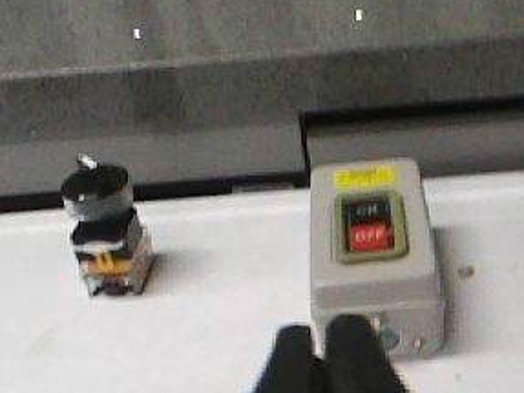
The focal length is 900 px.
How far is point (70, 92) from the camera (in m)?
0.51
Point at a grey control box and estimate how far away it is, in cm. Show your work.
Position in the image: (371, 247)
Edges: (310, 265), (436, 255)
Apparent size = √((436 - 310)² + (265 - 255)²) = 126 px
Physical size ≈ 5.7 cm
Distance = focal length · physical size / apparent size = 900 · 5.7 / 126 = 40.7 cm
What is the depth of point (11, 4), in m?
0.63
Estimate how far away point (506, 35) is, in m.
0.49
